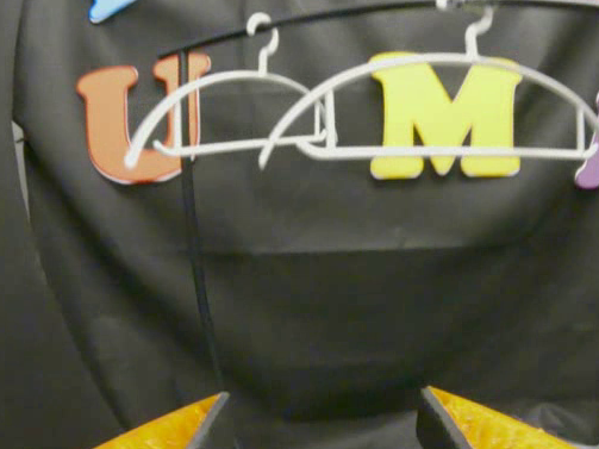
Work out how far the point at (76,184) is from the point at (316,297). (Unit: m)
0.598
What's the distance from my viewpoint to the point at (76,184) in m?
0.720
I'm wondering how far the point at (456,340) is from the point at (486,376). (Unit: m)
0.186
Depth-wise, which is further back, the point at (486,376) or the point at (70,51)?
point at (486,376)
